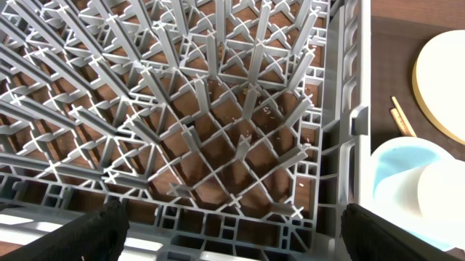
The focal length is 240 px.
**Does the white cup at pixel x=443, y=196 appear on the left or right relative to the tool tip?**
Looks like right.

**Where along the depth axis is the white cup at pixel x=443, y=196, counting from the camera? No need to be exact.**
8 inches.

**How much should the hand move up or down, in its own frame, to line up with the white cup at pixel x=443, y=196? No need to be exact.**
Move the gripper 3 inches down.

